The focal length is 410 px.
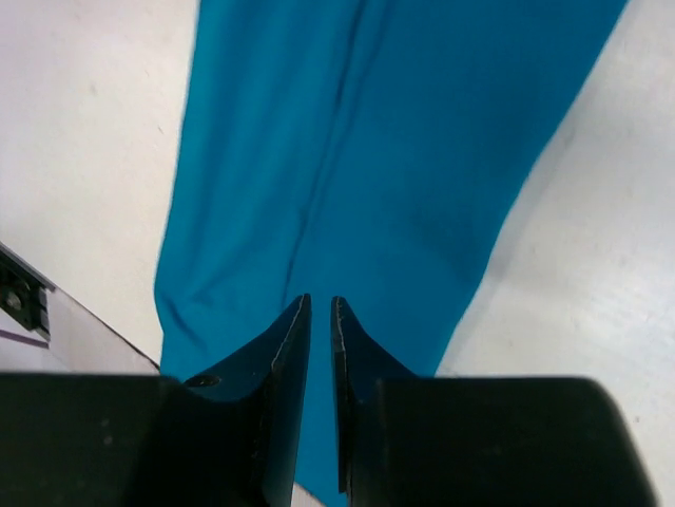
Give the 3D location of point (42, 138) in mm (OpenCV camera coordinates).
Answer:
(-240, -98, 332)

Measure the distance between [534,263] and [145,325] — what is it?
30.5cm

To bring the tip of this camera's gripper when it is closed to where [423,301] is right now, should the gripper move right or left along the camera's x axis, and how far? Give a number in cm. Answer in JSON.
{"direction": "right", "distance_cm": 5.1}

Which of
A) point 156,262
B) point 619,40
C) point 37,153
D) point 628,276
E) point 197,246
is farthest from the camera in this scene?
point 37,153

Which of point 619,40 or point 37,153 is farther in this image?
point 37,153

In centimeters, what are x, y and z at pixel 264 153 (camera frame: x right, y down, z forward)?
(-4.1, -5.9, 23.2)

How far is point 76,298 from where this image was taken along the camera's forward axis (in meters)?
0.39

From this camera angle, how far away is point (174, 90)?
0.826 ft

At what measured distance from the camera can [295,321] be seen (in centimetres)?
11.5

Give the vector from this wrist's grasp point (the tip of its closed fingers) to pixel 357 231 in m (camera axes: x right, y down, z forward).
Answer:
(0.016, -0.031, 0.070)

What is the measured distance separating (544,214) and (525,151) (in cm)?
2.9

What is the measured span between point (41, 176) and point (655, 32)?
0.42 meters

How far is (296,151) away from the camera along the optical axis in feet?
0.72

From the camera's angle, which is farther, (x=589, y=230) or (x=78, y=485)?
(x=589, y=230)

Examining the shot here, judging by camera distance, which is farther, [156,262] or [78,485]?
[156,262]

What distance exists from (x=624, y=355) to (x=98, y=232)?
365 mm

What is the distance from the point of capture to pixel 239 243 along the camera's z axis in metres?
0.26

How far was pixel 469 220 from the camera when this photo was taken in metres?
0.19

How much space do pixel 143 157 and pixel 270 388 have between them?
0.858ft

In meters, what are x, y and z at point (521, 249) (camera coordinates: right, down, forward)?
(0.083, -0.005, 0.187)

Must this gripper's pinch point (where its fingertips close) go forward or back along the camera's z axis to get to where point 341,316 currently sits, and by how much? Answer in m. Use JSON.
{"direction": "back", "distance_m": 0.031}

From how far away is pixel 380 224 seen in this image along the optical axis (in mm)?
212

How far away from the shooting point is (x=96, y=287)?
36.5cm

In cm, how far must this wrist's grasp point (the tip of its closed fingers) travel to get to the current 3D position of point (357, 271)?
8.0

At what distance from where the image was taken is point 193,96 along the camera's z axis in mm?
244

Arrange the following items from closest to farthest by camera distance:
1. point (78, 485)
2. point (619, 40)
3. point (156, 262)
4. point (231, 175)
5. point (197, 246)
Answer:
point (78, 485) → point (619, 40) → point (231, 175) → point (197, 246) → point (156, 262)

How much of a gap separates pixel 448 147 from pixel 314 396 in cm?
18.3
